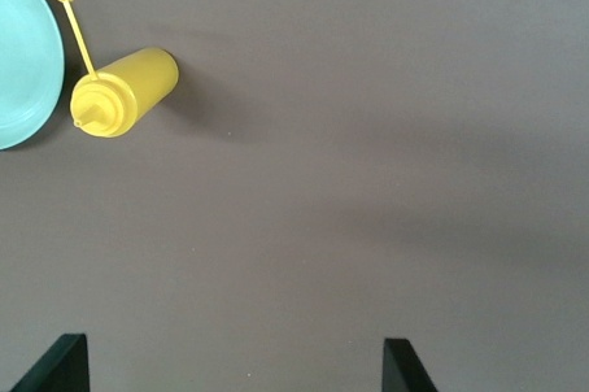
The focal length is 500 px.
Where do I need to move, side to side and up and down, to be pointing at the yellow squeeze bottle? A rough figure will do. left: 10 cm / up: 9 cm
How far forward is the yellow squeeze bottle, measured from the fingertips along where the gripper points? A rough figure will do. 20 cm
